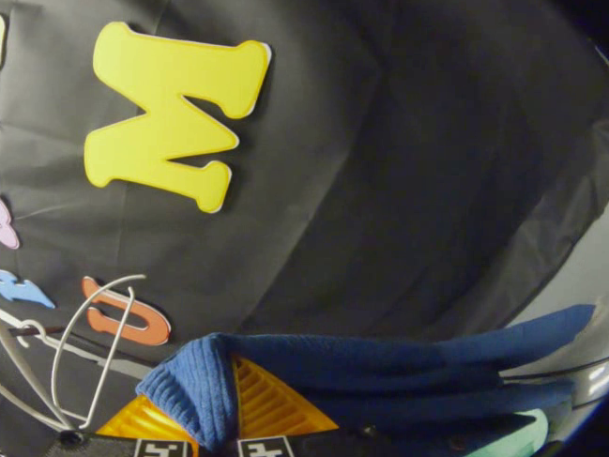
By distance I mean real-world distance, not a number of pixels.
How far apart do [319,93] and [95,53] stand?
37.2 centimetres

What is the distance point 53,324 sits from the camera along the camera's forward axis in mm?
745

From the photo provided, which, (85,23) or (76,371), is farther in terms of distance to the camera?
(76,371)

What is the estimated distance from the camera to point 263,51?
372mm

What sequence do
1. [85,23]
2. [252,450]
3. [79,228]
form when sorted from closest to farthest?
[252,450], [85,23], [79,228]

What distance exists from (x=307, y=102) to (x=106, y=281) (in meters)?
0.650

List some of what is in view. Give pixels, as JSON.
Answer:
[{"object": "blue garment", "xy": [361, 365]}]

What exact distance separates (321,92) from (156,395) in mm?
466

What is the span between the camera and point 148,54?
345 millimetres

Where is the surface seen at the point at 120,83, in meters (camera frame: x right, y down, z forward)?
(-0.270, -0.272, 0.364)

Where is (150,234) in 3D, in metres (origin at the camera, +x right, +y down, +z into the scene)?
(-0.310, 0.012, 0.556)

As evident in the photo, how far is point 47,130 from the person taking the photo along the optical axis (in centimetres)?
39.5

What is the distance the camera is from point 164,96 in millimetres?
392

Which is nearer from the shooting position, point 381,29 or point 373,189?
point 381,29

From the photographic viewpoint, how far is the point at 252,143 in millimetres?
472

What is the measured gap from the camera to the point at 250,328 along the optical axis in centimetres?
73.7

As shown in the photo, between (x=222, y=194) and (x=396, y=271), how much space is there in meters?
0.432

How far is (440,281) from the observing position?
0.716 m
